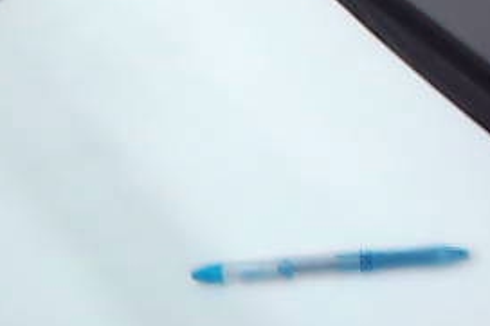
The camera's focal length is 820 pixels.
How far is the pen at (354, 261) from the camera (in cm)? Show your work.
Physical size ≈ 13.9 cm
Endpoints: (191, 276), (468, 252)
Apparent size = √((468 - 191)² + (276 - 252)²) = 278 px
Distance from the camera = focal length × physical size / apparent size = 820 × 13.9 / 278 = 41.0 cm
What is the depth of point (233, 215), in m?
0.443
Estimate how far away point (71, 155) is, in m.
0.482
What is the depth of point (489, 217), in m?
0.410
